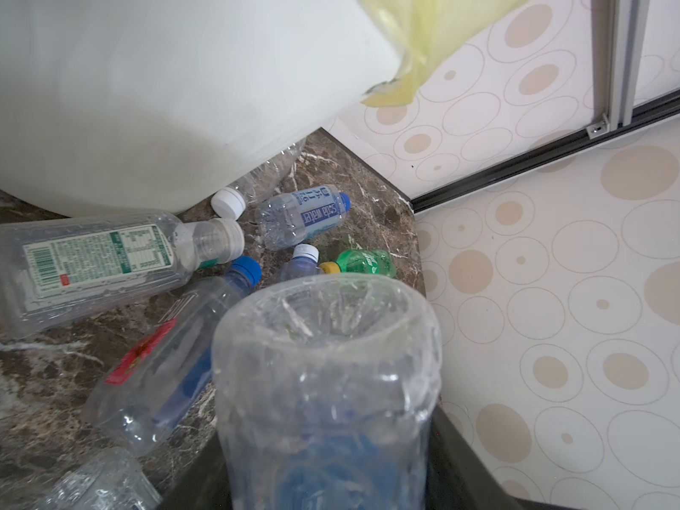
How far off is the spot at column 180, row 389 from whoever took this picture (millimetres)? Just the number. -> 197
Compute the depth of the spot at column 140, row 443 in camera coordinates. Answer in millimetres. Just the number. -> 174
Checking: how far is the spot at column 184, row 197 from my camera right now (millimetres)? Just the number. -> 213
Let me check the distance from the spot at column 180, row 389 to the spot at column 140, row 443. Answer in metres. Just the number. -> 0.034
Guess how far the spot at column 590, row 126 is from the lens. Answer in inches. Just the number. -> 23.5
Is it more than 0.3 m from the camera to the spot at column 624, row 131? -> yes
